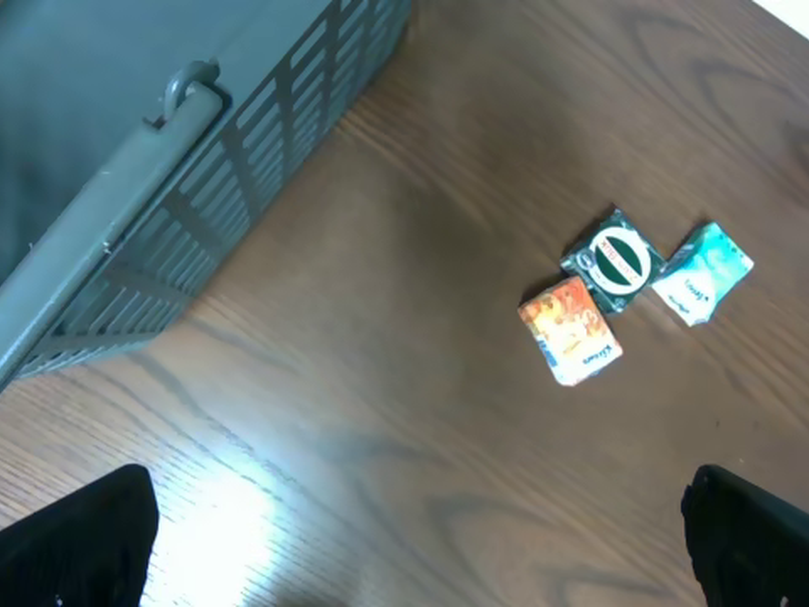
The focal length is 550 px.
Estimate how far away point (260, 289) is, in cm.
42.6
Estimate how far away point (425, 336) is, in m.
0.442
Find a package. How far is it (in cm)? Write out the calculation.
Location: (563, 317)
Edges: (546, 290), (594, 373)
Span in pixels = sqrt((594 - 546)^2 + (373 - 290)^2) = 96 px
True span: about 7.6 cm
Distance from the camera = focal length * true span / span in pixels = 550 * 7.6 / 96 = 43.5 cm
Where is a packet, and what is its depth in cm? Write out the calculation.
Location: (616, 260)
Edges: (590, 237), (639, 291)
Span in pixels = sqrt((639 - 590)^2 + (291 - 237)^2) = 73 px
True span: about 6.0 cm
Distance from the camera = focal length * true span / span in pixels = 550 * 6.0 / 73 = 45.2 cm
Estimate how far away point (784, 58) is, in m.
0.529
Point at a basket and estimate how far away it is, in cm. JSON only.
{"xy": [31, 203], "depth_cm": 40.6}
